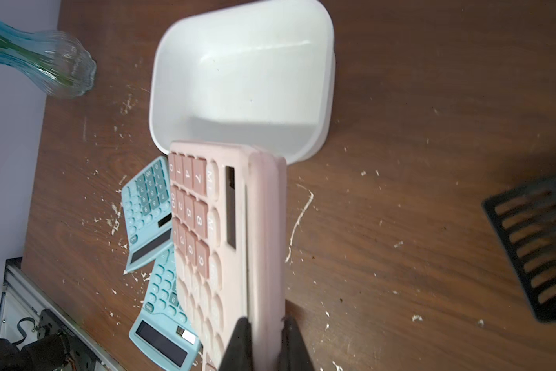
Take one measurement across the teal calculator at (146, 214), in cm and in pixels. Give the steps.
Actual size ≈ 14.4 cm
Opposite edges: (145, 167), (148, 262)
Apparent size = √((148 − 145)² + (262 − 167)²) = 95 px
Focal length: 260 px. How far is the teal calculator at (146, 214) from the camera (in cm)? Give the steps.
Distance from the camera = focal length × actual size / apparent size = 260 × 14.4 / 95 = 39.4 cm
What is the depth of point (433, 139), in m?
0.266
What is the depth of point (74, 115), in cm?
56.1
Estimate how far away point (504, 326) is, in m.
0.239
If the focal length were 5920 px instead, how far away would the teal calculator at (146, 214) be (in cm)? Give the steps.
Distance from the camera = focal length × actual size / apparent size = 5920 × 14.4 / 95 = 897.3 cm
